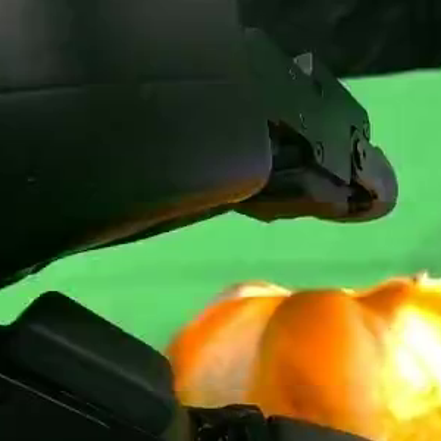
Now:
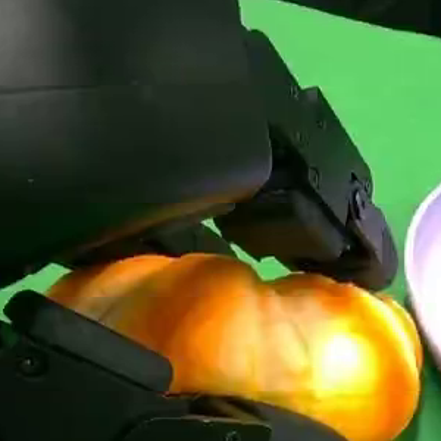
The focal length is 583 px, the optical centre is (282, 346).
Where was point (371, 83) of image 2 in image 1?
[385, 120]
